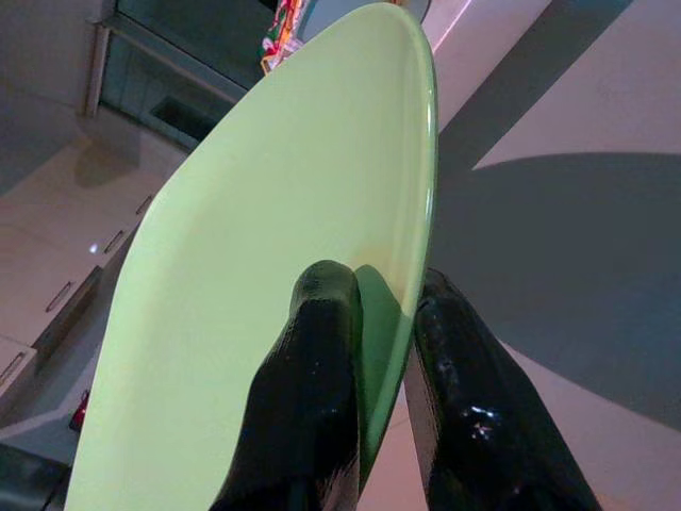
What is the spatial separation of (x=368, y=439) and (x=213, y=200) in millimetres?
190

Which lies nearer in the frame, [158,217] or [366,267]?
[366,267]

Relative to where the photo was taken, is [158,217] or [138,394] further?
[158,217]

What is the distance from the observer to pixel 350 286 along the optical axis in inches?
3.21

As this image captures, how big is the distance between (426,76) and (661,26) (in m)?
0.219

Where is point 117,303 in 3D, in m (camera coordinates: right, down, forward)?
(-0.136, 0.032, 0.264)

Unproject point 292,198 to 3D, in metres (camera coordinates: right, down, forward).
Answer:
(-0.018, -0.020, 0.164)

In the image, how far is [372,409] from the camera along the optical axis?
2.84 inches

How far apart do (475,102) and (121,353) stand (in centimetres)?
25.8

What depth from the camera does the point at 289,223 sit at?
0.521ft

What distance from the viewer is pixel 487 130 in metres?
0.282

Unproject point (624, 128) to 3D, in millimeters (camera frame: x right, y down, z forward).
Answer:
(179, -77, 269)

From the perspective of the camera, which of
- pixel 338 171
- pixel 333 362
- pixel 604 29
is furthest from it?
pixel 604 29

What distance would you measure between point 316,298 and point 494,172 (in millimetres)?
260

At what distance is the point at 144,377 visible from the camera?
0.706 ft

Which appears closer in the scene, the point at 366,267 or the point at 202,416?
the point at 366,267

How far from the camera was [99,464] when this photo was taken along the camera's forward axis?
7.95 inches

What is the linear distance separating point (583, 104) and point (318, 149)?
0.197 m

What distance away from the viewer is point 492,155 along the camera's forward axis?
0.294m

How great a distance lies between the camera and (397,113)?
11.6cm

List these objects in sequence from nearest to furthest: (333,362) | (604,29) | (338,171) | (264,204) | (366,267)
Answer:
(333,362) → (366,267) → (338,171) → (264,204) → (604,29)

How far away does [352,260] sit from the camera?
0.117m

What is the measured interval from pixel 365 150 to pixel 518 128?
19.1 centimetres
